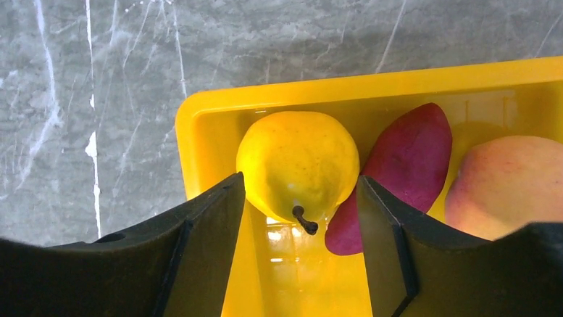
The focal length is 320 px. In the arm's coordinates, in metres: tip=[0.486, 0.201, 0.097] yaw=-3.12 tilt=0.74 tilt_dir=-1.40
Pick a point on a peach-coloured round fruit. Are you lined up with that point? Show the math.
Peach-coloured round fruit: pixel (525, 182)
Going straight down, the gripper lands at: (300, 180)
Offset right in the image ≈ 0.110 m
Offset up in the image ≈ -0.002 m
Image right, in the arm's axes = (cos(yaw), sin(yaw)) = (cos(-3.12), sin(-3.12)) = (-1.000, -0.022)
Image up, in the arm's axes = (-sin(yaw), cos(yaw)) = (0.022, -1.000)
Move = offset right × image right + offset up × image up = 0.110 × (-1.000, -0.022) + (-0.002) × (0.022, -1.000) = (-0.110, 0.000) m
Target = tip + move = (0.486, 0.201) + (-0.110, 0.000) = (0.376, 0.201) m
Length of the move = √((-0.110)² + 0.000²) = 0.110 m
Lined up (within 0.02 m)? 0.110 ≥ 0.02, so no
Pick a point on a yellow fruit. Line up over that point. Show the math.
Yellow fruit: pixel (297, 155)
Going straight down, the gripper lands at: (300, 180)
Offset right in the image ≈ -0.003 m
Offset up in the image ≈ 0.010 m
Image right, in the arm's axes = (cos(yaw), sin(yaw)) = (cos(-3.12), sin(-3.12)) = (-1.000, -0.022)
Image up, in the arm's axes = (-sin(yaw), cos(yaw)) = (0.022, -1.000)
Move = offset right × image right + offset up × image up = -0.003 × (-1.000, -0.022) + 0.010 × (0.022, -1.000) = (0.003, -0.010) m
Target = tip + move = (0.486, 0.201) + (0.003, -0.010) = (0.489, 0.191) m
Length of the move = √(0.003² + (-0.010)²) = 0.010 m
Lined up before the move (within 0.02 m)? 0.010 < 0.02, so yes
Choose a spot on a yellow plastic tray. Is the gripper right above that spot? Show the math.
Yellow plastic tray: pixel (545, 97)
Going straight down, the gripper lands at: (300, 180)
Offset right in the image ≈ 0.149 m
Offset up in the image ≈ 0.039 m
Image right, in the arm's axes = (cos(yaw), sin(yaw)) = (cos(-3.12), sin(-3.12)) = (-1.000, -0.022)
Image up, in the arm's axes = (-sin(yaw), cos(yaw)) = (0.022, -1.000)
Move = offset right × image right + offset up × image up = 0.149 × (-1.000, -0.022) + 0.039 × (0.022, -1.000) = (-0.148, -0.042) m
Target = tip + move = (0.486, 0.201) + (-0.148, -0.042) = (0.338, 0.159) m
Length of the move = √((-0.148)² + (-0.042)²) = 0.154 m
Lined up (within 0.02 m)? 0.154 ≥ 0.02, so no
